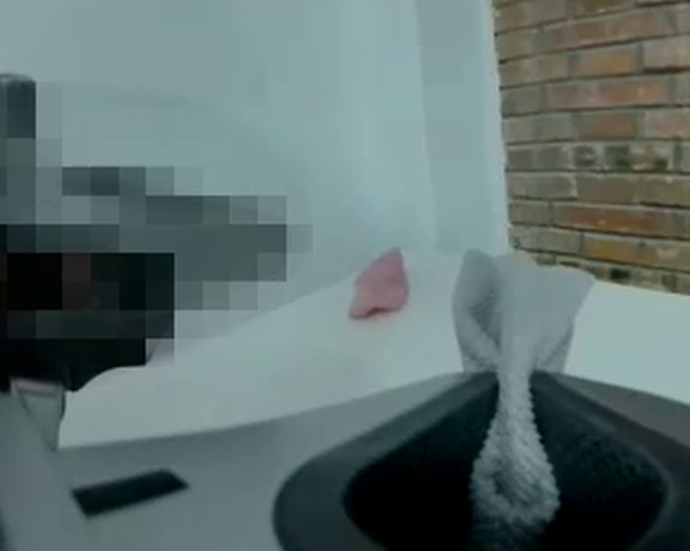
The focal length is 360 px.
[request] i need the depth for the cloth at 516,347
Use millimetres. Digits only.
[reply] 99
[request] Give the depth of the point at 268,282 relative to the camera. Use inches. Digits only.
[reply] 25.5
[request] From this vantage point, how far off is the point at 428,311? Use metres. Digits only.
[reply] 0.450
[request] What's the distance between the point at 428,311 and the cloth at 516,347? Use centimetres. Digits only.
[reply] 35.5
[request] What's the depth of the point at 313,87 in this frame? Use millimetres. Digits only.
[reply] 607
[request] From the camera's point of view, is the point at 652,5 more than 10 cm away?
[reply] Yes
